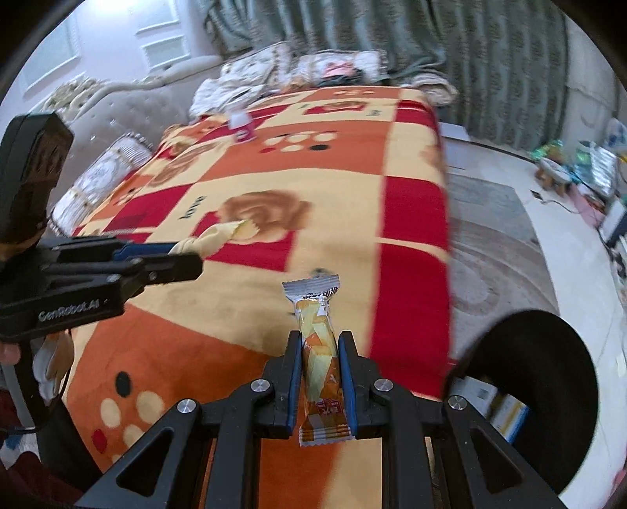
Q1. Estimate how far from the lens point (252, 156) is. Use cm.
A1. about 41.1 centimeters

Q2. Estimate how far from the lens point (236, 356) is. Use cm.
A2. about 17.9 centimeters

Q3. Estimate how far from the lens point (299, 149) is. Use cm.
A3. about 38.5 centimeters

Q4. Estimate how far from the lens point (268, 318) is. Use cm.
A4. about 19.6 centimeters

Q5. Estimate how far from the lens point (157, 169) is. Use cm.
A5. about 69.3 centimeters

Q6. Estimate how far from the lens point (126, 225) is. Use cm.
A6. about 37.4 centimeters

